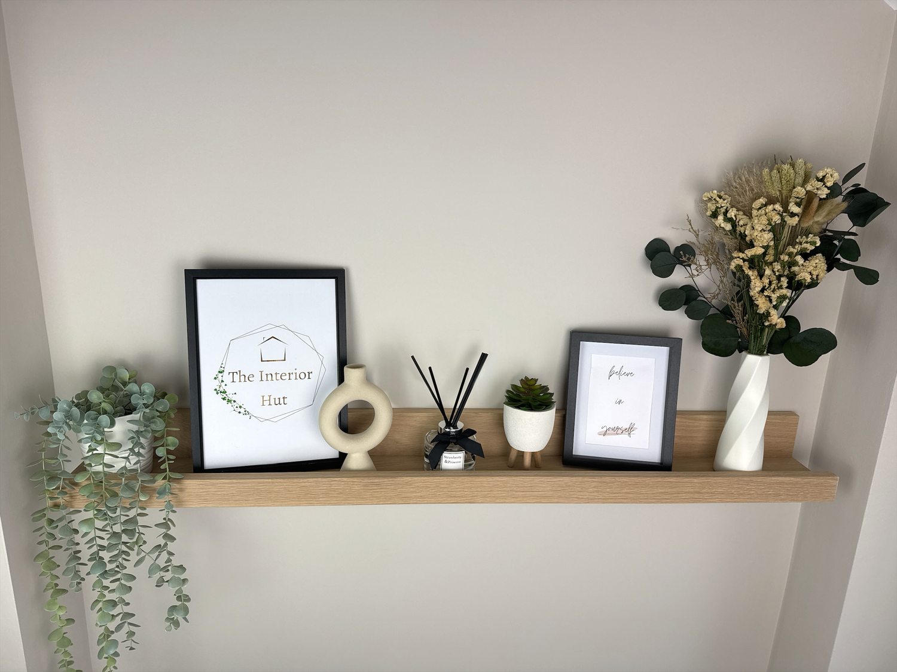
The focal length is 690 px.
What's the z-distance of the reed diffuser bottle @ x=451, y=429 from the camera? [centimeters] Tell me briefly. Roughly 101.7 cm from the viewpoint.
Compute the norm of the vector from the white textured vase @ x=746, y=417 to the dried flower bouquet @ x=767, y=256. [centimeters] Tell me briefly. Around 24.2 cm.
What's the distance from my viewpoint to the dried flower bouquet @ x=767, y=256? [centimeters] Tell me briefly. About 94.5 cm from the camera.
